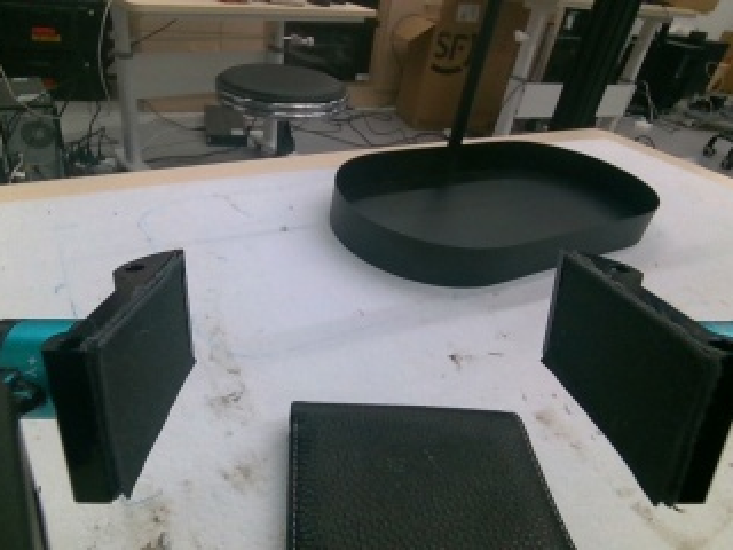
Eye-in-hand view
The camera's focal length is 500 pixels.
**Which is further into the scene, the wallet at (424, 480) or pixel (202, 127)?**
pixel (202, 127)

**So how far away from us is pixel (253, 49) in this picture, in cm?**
183.2 cm

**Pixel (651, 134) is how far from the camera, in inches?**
137.2 in

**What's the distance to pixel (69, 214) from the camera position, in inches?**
12.7 in

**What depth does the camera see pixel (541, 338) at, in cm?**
29.4 cm

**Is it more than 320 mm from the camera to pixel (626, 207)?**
yes

